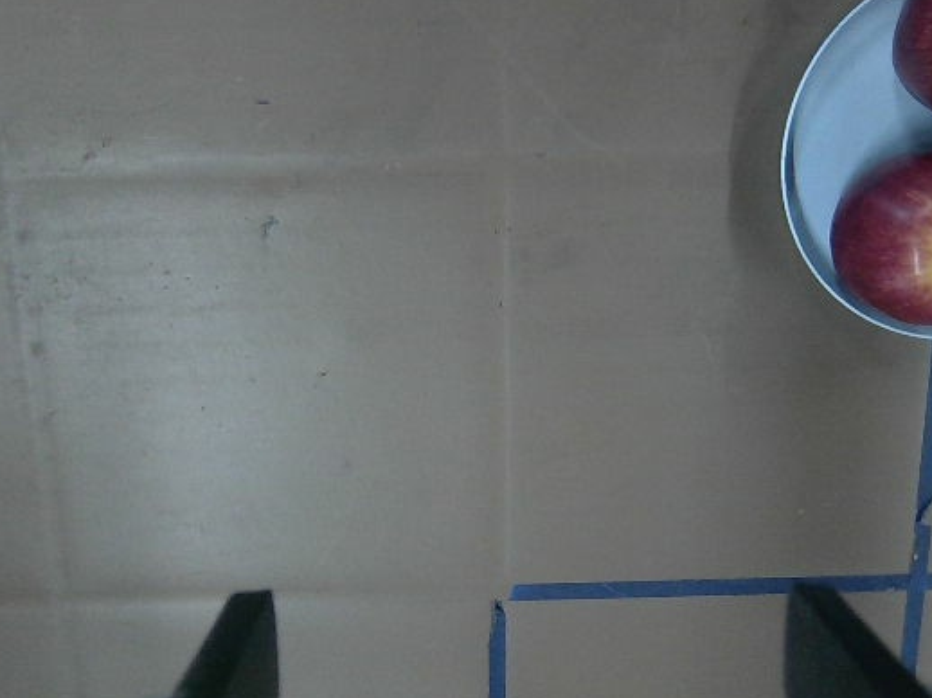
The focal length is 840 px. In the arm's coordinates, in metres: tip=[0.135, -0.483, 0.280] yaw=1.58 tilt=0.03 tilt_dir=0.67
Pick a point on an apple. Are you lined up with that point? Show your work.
Apple: at (931, 234)
Going straight down, the gripper lands at: (481, 349)
Gap right in the picture ≈ 0.196 m
Gap up in the picture ≈ 0.058 m
Picture right, in the arm's axes = (cos(yaw), sin(yaw)) = (cos(1.58), sin(1.58)) = (-0.009, 1.000)
Picture up, in the arm's axes = (-sin(yaw), cos(yaw)) = (-1.000, -0.009)
Move = gap right × picture right + gap up × picture up = 0.196 × (-0.009, 1.000) + 0.058 × (-1.000, -0.009) = (-0.060, 0.195) m
Goal = tip + move = (0.135, -0.483) + (-0.060, 0.195) = (0.075, -0.288) m
Distance to move = √((-0.060)² + 0.195²) = 0.204 m
Lined up (within 0.02 m)? 0.204 ≥ 0.02, so no
